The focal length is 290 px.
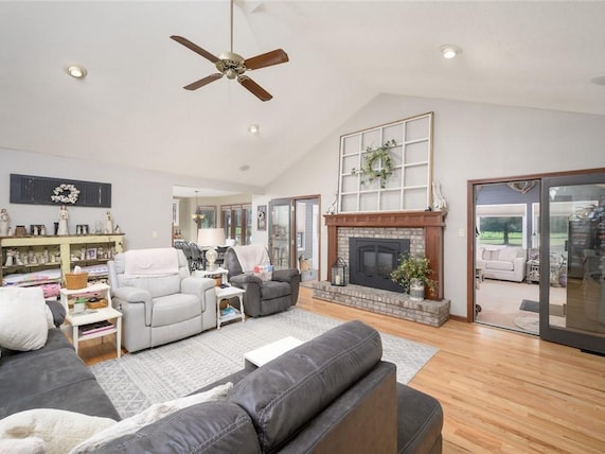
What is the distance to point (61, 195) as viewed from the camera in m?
4.57

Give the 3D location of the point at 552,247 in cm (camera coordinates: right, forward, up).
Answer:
(294, 350, -25)

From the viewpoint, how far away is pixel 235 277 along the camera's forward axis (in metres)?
4.26

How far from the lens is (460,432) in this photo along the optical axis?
2012mm

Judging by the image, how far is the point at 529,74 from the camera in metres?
2.76

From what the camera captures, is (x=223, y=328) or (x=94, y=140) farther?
(x=94, y=140)

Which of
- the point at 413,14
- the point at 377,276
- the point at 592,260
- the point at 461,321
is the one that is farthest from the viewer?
the point at 377,276

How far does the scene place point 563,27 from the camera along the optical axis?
195 centimetres

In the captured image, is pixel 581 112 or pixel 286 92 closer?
pixel 581 112

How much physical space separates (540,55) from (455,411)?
2848 millimetres

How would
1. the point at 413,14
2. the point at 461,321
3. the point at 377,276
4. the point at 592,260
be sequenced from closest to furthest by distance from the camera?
the point at 413,14 → the point at 592,260 → the point at 461,321 → the point at 377,276

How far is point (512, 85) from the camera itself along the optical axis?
313cm

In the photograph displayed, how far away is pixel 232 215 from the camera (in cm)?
1062

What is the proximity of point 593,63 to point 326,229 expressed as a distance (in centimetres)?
436

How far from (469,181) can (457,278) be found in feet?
4.61

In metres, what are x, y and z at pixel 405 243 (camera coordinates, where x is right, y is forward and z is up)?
(1.65, 4.73, -0.27)

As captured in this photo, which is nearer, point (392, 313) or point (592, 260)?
point (592, 260)

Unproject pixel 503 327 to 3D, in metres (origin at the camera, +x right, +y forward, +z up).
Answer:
(2.71, 3.99, -1.35)

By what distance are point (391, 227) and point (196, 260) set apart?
527 centimetres

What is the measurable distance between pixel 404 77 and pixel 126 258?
429 centimetres

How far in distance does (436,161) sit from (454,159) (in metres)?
0.25

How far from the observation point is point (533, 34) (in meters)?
2.12

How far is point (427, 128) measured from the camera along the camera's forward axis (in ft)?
15.2
